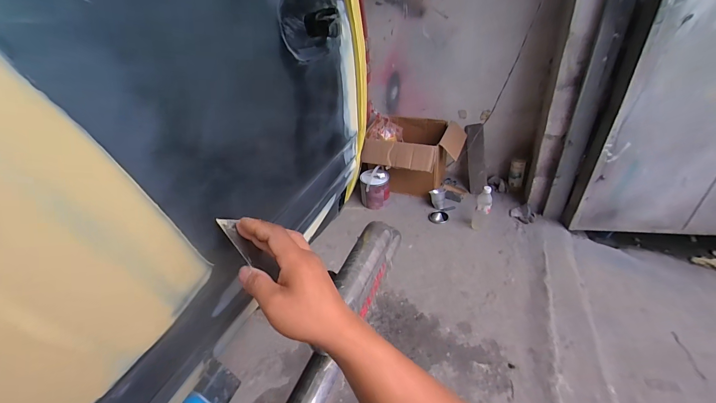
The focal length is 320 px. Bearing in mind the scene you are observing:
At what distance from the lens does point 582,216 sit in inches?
56.67

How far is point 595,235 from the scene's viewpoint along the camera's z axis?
1.578 meters

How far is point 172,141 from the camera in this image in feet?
0.888

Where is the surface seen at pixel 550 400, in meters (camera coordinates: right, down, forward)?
(0.525, 0.542, 0.861)

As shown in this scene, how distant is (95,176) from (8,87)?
0.064 metres

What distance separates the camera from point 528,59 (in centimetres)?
139.1

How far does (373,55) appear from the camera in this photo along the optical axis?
5.916ft

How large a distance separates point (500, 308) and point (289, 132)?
104.9cm

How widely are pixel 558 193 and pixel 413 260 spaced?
29.30 inches

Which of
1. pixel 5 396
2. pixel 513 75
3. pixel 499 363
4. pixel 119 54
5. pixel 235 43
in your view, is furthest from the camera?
pixel 513 75

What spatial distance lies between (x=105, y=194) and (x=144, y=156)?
0.040 metres

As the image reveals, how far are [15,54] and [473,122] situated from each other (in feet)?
5.851

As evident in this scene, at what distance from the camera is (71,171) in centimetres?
20.7

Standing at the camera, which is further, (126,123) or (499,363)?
(499,363)

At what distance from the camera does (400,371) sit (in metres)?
0.287

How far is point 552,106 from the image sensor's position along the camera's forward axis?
1353 mm

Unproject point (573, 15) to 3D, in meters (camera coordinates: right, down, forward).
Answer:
(0.815, -0.702, 1.192)

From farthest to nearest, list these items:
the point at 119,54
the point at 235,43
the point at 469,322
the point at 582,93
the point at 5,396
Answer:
1. the point at 582,93
2. the point at 469,322
3. the point at 235,43
4. the point at 119,54
5. the point at 5,396

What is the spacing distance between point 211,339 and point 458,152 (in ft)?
5.022

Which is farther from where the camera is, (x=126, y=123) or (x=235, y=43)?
(x=235, y=43)

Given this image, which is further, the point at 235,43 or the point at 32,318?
the point at 235,43

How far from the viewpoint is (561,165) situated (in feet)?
4.586

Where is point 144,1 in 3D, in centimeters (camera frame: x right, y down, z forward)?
(-16.8, -15.7, 24.8)
